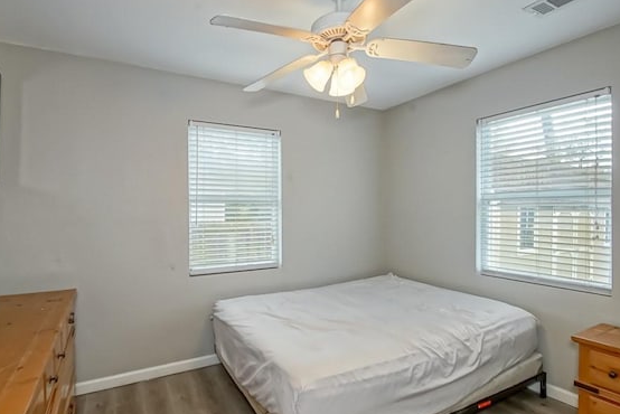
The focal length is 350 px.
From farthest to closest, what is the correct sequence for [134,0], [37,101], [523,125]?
[523,125] > [37,101] > [134,0]

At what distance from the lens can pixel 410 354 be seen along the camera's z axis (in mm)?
1937

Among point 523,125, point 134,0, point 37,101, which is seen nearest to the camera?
point 134,0

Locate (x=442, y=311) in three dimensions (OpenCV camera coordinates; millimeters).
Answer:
(974, 773, 2599)

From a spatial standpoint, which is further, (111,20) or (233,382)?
(233,382)

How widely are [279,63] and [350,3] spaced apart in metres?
0.89

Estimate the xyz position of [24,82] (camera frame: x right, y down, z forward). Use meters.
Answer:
(-2.04, -0.89, 2.37)

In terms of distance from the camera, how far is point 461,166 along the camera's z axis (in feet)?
11.0

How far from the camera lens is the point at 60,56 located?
2487 mm

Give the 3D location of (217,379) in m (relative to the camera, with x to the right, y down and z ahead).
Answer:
(-0.76, 1.42, 2.80)

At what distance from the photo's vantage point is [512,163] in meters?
2.98

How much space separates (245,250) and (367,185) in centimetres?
166

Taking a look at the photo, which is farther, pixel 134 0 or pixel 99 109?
pixel 99 109

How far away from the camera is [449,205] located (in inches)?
136

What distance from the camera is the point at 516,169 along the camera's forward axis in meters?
2.94

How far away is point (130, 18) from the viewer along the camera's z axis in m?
2.10

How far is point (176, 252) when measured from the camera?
2.91 m

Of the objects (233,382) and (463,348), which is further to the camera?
(233,382)

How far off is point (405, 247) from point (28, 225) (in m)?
3.47

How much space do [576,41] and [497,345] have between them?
7.14 ft

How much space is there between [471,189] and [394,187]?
970mm

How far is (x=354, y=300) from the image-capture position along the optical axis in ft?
9.65

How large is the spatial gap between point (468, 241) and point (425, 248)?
499 millimetres
